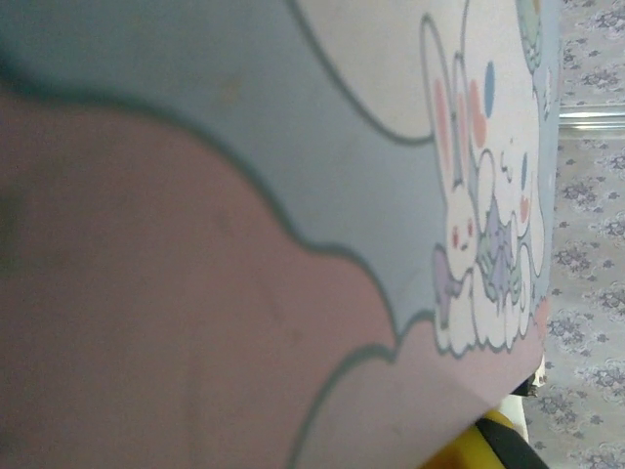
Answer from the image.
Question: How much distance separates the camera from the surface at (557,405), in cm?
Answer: 52.2

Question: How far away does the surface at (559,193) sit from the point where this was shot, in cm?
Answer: 63.3

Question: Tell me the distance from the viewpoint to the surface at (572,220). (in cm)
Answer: 60.7

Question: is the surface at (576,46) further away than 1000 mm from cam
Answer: No.

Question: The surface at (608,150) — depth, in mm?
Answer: 628

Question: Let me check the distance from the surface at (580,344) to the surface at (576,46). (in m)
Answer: 0.414

